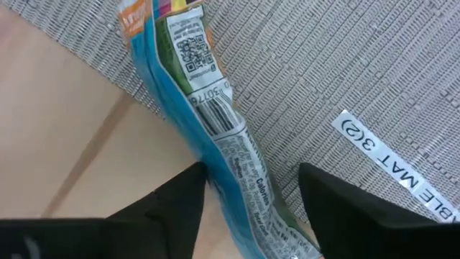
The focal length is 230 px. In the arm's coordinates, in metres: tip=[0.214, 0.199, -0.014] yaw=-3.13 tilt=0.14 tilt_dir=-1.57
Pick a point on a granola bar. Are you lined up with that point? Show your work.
Granola bar: pixel (229, 147)
Going straight down, the gripper lands at: (253, 170)
Offset right in the image: about -0.011 m
Offset up in the image: about 0.017 m
Image right, in the arm's axes = (cos(yaw), sin(yaw)) = (cos(-3.13), sin(-3.13)) = (-1.000, -0.012)
Image up, in the arm's axes = (-sin(yaw), cos(yaw)) = (0.012, -1.000)
Move = offset right * image right + offset up * image up = -0.011 * (-1.000, -0.012) + 0.017 * (0.012, -1.000) = (0.011, -0.017) m
Target = tip + move = (0.214, 0.199) + (0.011, -0.017) = (0.225, 0.182) m
Distance to move = sqrt(0.011^2 + (-0.017)^2) = 0.02025 m
Lined up (within 0.02 m)? 0.02025 >= 0.02, so no
